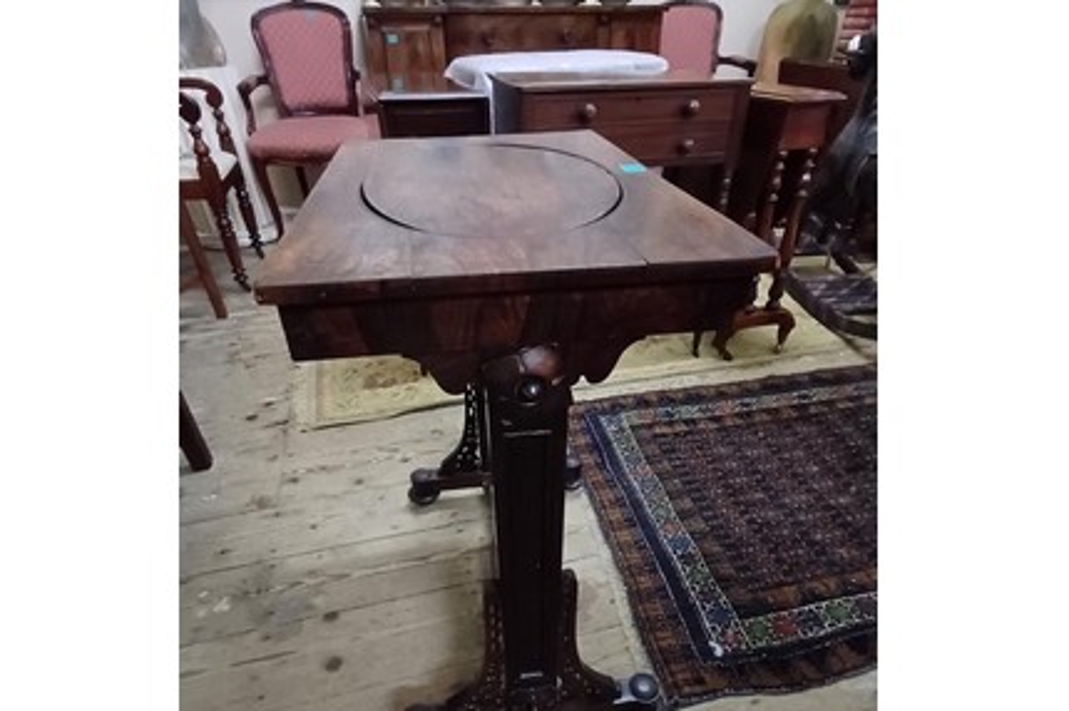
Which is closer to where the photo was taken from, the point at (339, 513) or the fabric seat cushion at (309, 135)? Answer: point at (339, 513)
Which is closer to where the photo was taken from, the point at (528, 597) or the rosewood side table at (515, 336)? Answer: rosewood side table at (515, 336)
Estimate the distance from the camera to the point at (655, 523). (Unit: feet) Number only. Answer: 6.0
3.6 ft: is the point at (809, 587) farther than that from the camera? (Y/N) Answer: Y
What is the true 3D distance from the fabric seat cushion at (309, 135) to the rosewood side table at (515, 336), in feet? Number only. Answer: 7.5
